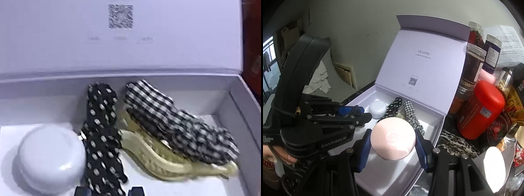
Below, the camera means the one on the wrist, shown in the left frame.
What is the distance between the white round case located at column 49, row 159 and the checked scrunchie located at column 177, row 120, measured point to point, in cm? 9.4 cm
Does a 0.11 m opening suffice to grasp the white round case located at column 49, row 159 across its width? Yes
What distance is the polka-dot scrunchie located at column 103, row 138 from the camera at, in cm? 19.7 cm
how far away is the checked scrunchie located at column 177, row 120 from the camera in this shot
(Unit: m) 0.194 m
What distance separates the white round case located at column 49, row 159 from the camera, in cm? 18.6 cm
